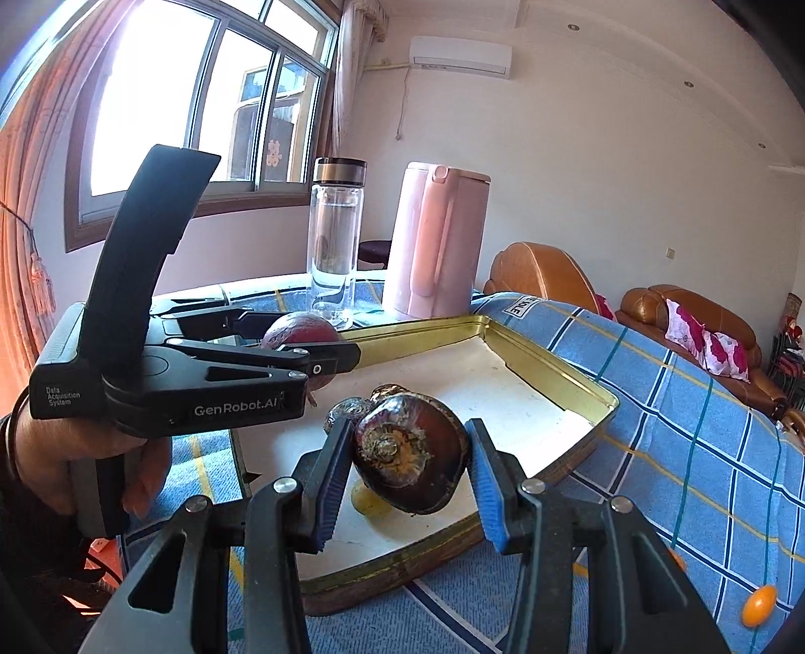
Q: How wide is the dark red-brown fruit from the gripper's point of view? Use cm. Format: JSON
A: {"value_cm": 4.1}
